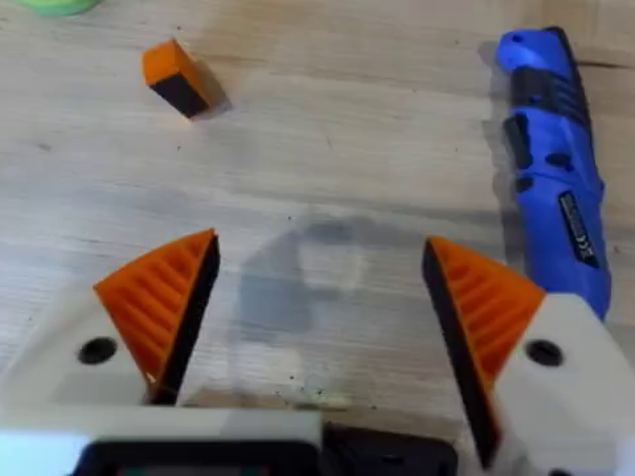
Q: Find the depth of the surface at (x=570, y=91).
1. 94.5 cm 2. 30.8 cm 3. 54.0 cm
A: 2
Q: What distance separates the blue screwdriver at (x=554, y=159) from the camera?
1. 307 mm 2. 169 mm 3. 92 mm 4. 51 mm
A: 1
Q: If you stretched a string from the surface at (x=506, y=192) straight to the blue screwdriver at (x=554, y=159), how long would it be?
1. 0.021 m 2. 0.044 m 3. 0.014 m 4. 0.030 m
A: 2
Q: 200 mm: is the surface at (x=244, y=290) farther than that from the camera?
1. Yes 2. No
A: 1
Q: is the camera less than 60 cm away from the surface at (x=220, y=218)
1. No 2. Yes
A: 2
